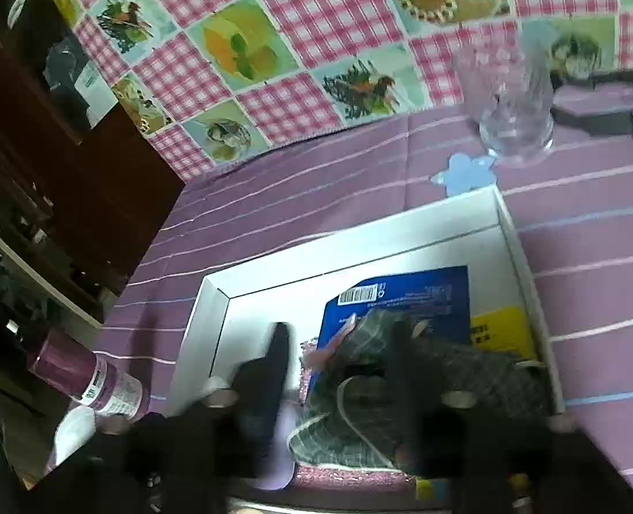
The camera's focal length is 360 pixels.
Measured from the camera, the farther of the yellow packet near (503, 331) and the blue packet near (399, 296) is the blue packet.
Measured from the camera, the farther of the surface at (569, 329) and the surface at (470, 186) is the surface at (470, 186).
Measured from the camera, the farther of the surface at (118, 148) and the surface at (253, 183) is the surface at (118, 148).
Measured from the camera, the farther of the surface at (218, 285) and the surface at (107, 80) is the surface at (107, 80).
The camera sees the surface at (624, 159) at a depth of 198 mm.
